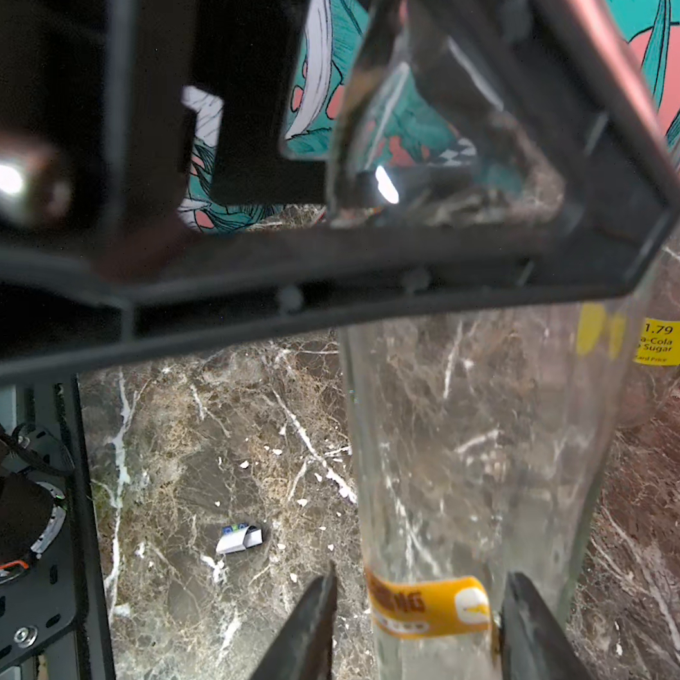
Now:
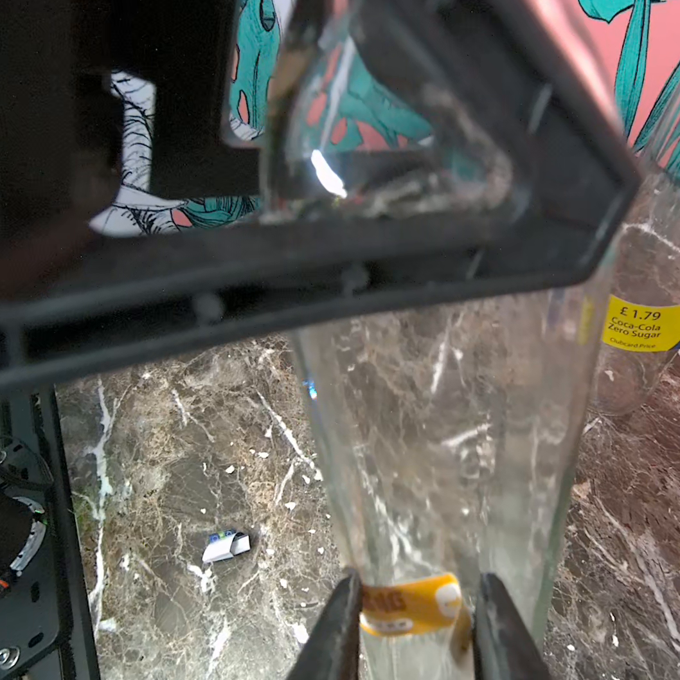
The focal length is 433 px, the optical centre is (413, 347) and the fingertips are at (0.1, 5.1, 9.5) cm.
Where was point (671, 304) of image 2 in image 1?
out of view
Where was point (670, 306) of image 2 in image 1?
out of view
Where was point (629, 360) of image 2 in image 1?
[639, 374]
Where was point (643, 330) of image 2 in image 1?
[654, 343]
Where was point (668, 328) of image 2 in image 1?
[679, 342]
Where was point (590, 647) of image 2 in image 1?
[594, 655]
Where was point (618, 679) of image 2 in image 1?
out of view
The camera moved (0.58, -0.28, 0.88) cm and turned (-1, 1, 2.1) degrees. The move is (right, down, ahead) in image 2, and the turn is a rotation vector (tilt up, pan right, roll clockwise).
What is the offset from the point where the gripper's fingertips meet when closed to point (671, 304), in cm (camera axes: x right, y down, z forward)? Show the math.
Same point in image 1: out of view, so can't triangulate
Depth ≈ 25.5 cm
Right of the camera = (x - centre x) × depth / focal length = (671 - 413) × 25.5 / 433 = 15.2 cm
Down from the camera = (y - centre y) × depth / focal length = (304 - 347) × 25.5 / 433 = -2.5 cm
From the fingertips = (right, down, depth) - fingertips = (15.2, -2.5, 25.5) - (0.1, 5.1, 9.5) = (15.1, -7.6, 16.0) cm
Between the fingers? no
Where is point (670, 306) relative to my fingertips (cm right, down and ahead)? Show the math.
Same point in image 1: out of view, so can't triangulate
Depth ≈ 25.6 cm
Right of the camera = (x - centre x) × depth / focal length = (670 - 413) × 25.6 / 433 = 15.2 cm
Down from the camera = (y - centre y) × depth / focal length = (306 - 347) × 25.6 / 433 = -2.4 cm
From the fingertips = (right, down, depth) - fingertips = (15.2, -2.4, 25.6) - (0.1, 5.1, 9.5) = (15.1, -7.5, 16.1) cm
Between the fingers? no
